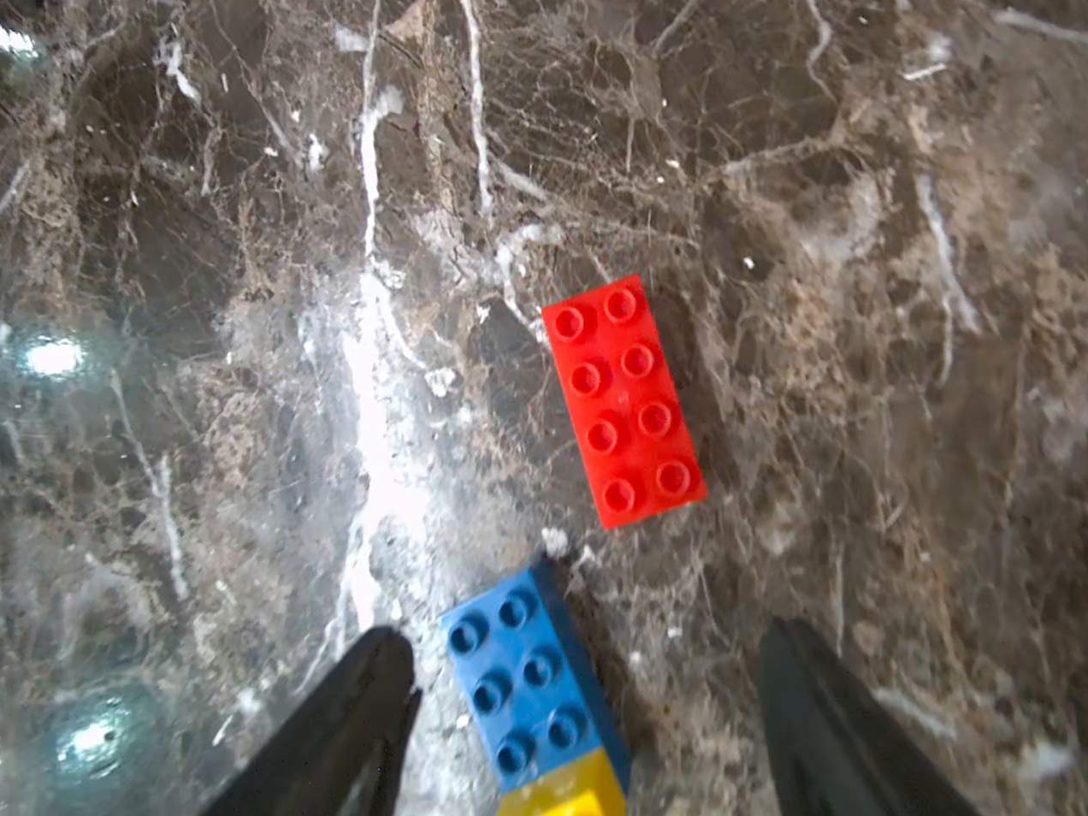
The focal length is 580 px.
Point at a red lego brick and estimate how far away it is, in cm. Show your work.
Location: (631, 433)
Edge pixels: (571, 418), (674, 386)
Size in the image = √((674 − 571)² + (418 − 386)²) = 108 px
True size ≈ 3.1 cm
Distance = focal length × true size ÷ size in the image = 580 × 3.1 ÷ 108 = 16.6 cm
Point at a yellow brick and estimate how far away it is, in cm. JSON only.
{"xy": [569, 807], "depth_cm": 14.1}
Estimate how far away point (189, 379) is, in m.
0.210
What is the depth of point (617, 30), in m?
0.201
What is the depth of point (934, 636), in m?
0.168
